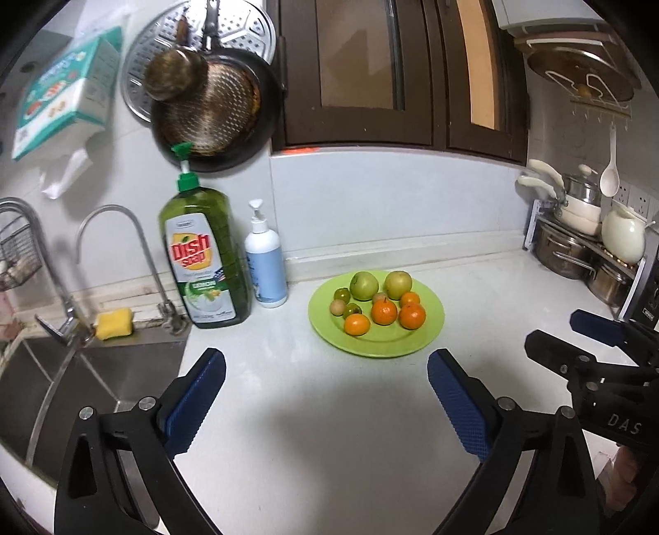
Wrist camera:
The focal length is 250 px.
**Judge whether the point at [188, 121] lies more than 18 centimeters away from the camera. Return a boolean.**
true

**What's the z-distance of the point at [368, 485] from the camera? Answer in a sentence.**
It's 18.5 centimeters away.

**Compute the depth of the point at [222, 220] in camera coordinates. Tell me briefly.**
About 32.6 centimeters.

